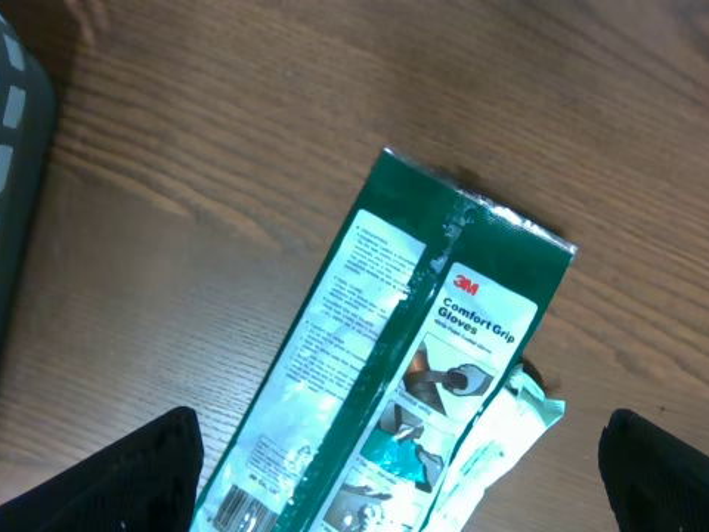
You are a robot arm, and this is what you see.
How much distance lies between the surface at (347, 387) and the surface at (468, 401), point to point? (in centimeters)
The distance is about 7.6cm.
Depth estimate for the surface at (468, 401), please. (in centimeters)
Its depth is about 28.7cm.
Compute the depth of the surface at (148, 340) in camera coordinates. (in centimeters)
Somewhere near 32.6cm.
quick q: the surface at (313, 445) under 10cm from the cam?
nope
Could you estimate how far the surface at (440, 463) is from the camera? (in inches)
Estimated at 11.3in.
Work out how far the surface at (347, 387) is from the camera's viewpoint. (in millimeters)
304mm from the camera.
